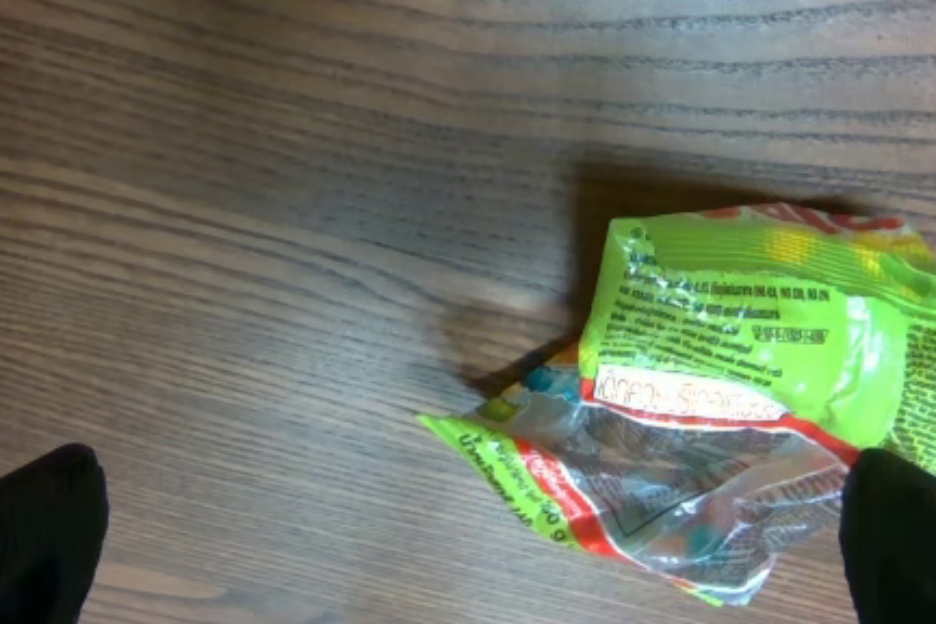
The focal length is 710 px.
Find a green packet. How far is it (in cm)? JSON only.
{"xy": [781, 352], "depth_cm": 16.2}
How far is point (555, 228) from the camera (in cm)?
21.0
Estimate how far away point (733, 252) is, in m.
0.16
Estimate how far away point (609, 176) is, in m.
0.20
